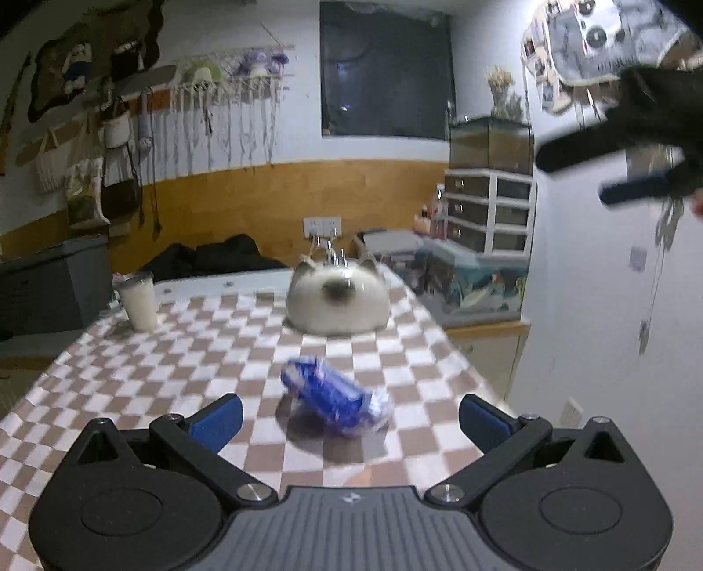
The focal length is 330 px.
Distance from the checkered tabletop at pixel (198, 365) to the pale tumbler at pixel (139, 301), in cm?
About 21.7 centimeters.

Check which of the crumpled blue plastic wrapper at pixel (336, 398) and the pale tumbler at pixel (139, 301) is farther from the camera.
The pale tumbler, by depth.

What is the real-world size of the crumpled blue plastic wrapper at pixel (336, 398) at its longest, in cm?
It's 12.5 centimeters long.

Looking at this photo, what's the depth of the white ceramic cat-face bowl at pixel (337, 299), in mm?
About 507 millimeters.

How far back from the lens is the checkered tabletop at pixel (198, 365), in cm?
The depth is 45.3 centimeters.

